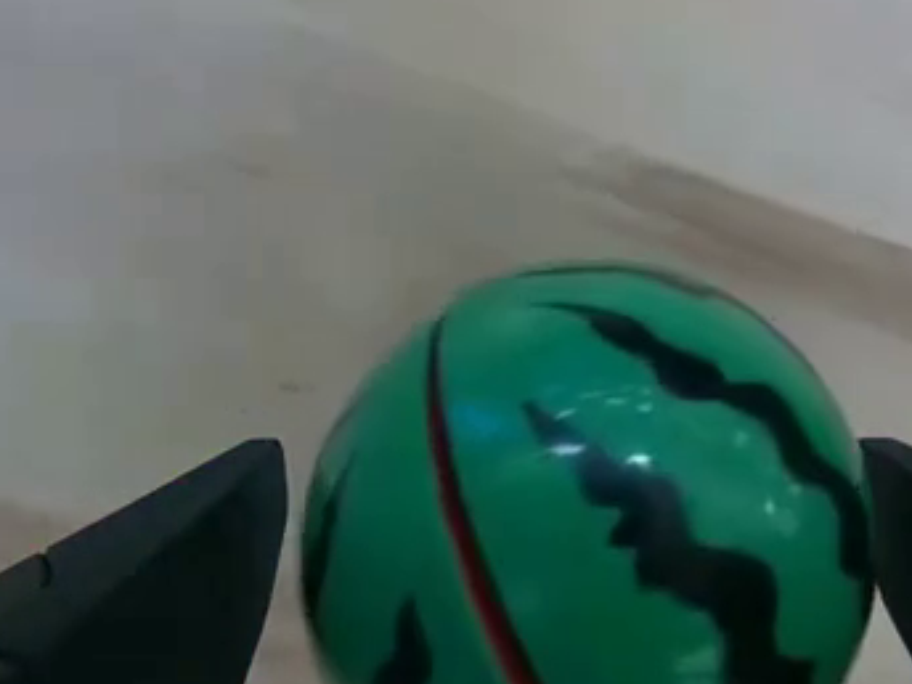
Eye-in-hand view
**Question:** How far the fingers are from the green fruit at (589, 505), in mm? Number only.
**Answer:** 37

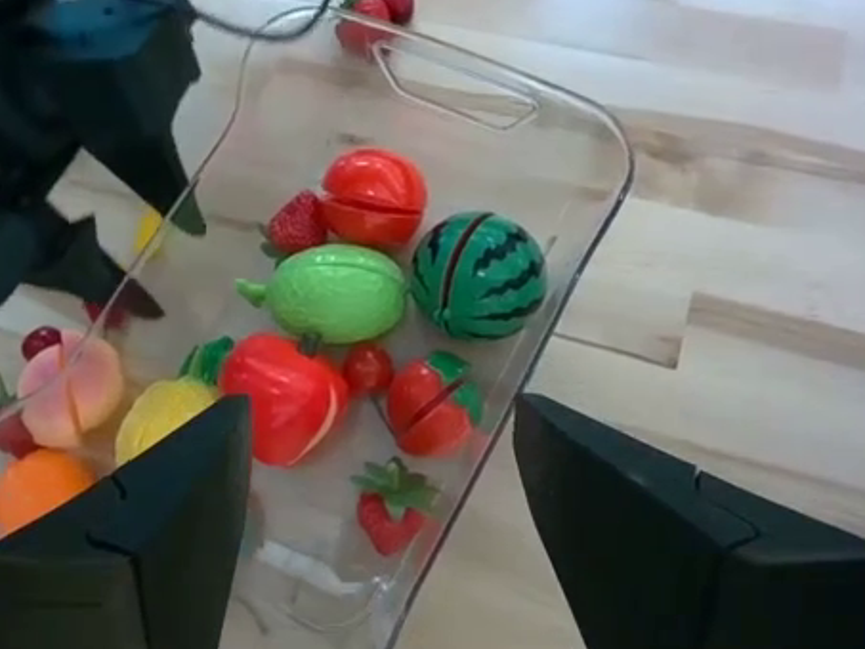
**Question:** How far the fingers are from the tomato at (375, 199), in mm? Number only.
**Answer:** 207

